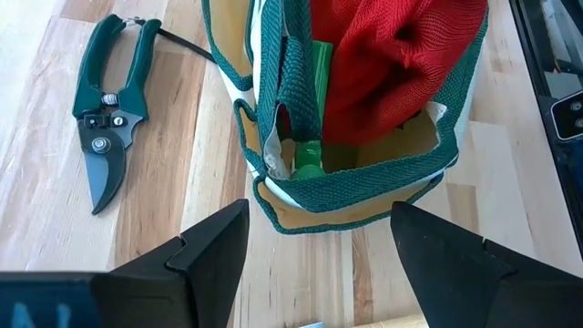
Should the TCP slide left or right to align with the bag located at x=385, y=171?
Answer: right
